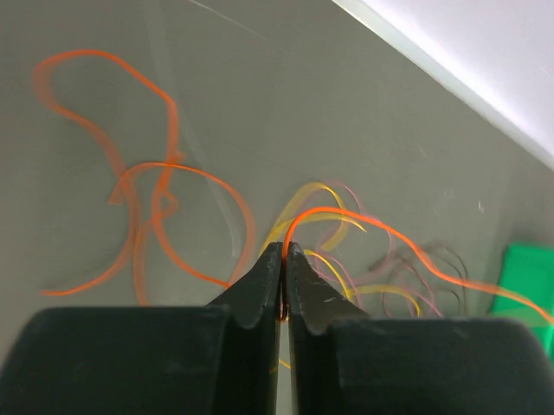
Estimate how far from the lens the spot at pixel column 254, row 86 is.
roughly 31.1 cm
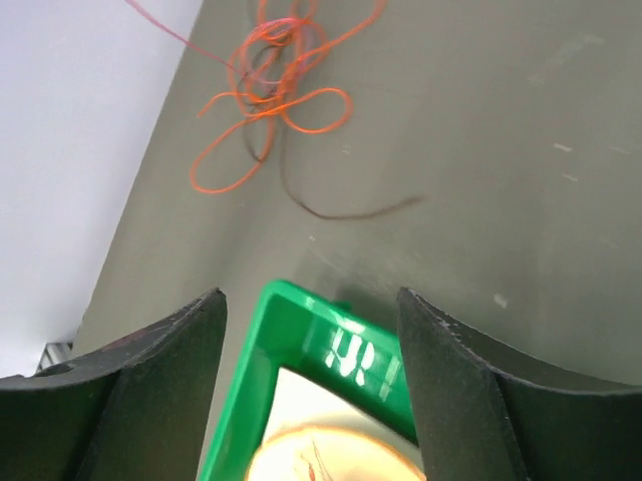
Estimate how far from the lens the spot at pixel column 617, row 36 is.
roughly 24.4 cm
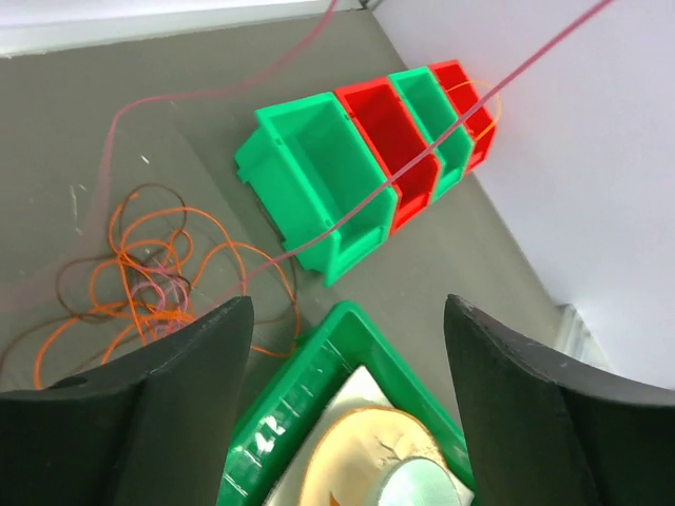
Estimate how far from the lens the spot at pixel column 328, row 233 is.
roughly 39.3 cm
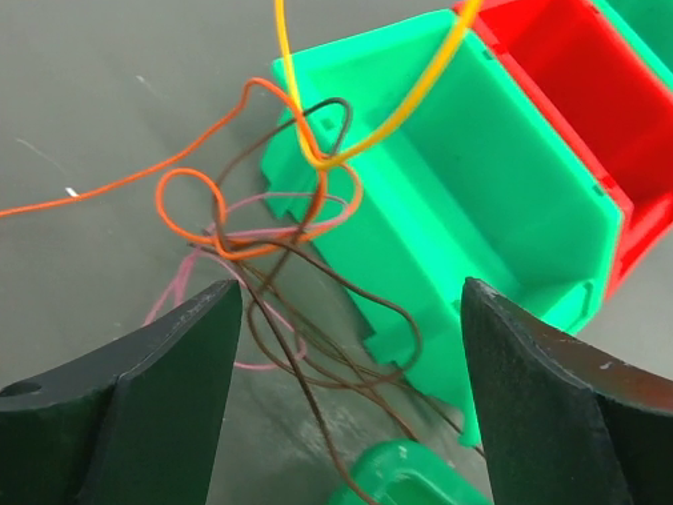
Estimate how far from the lens the spot at pixel column 581, row 113 is.
roughly 35.7 cm
